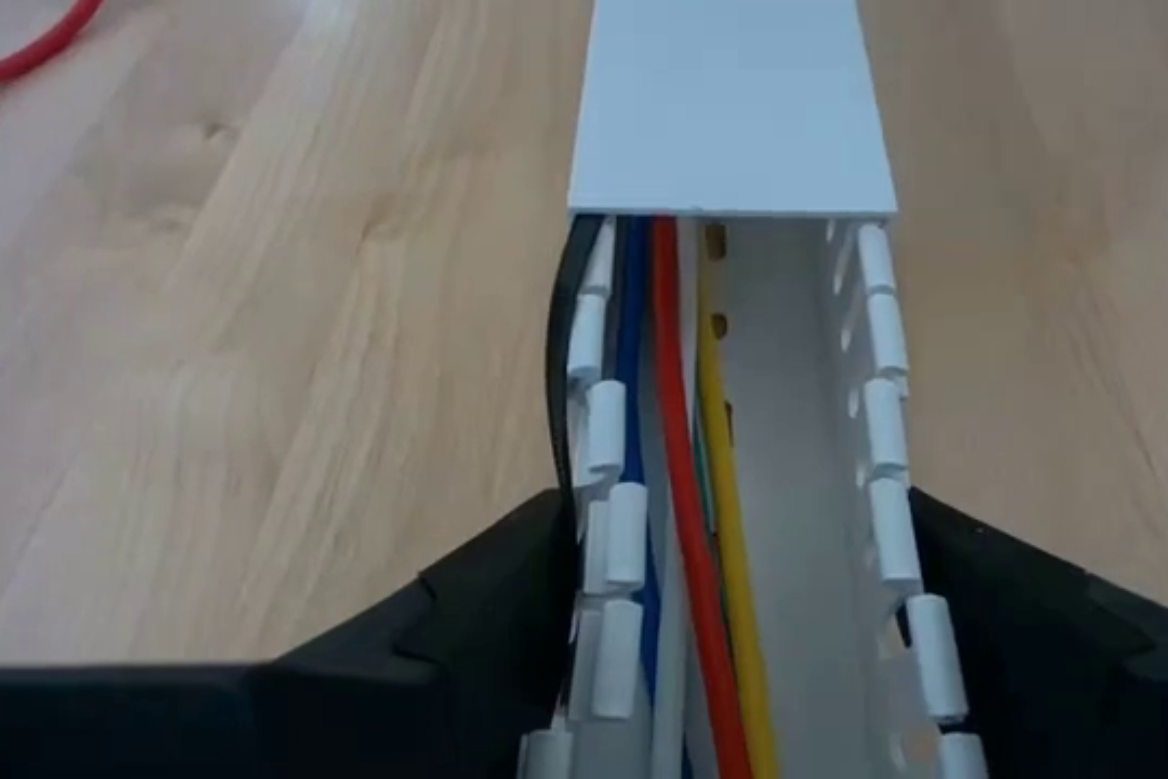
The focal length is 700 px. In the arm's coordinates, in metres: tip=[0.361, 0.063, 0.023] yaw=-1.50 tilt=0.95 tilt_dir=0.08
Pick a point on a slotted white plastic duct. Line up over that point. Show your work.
Slotted white plastic duct: pixel (734, 282)
Where the gripper would land: (735, 539)
Gap right in the picture ≈ 0.004 m
Gap up in the picture ≈ 0.067 m
Picture right, in the arm's axes = (cos(yaw), sin(yaw)) = (cos(-1.50), sin(-1.50)) = (0.071, -0.997)
Picture up, in the arm's axes = (-sin(yaw), cos(yaw)) = (0.997, 0.071)
Move = gap right × picture right + gap up × picture up = 0.004 × (0.071, -0.997) + 0.067 × (0.997, 0.071) = (0.067, 0.001) m
New position = tip + move = (0.361, 0.063) + (0.067, 0.001) = (0.428, 0.064) m
Length of the move = √(0.067² + 0.001²) = 0.067 m
Lined up before moving (within 0.02 m)? 0.067 ≥ 0.02, so no
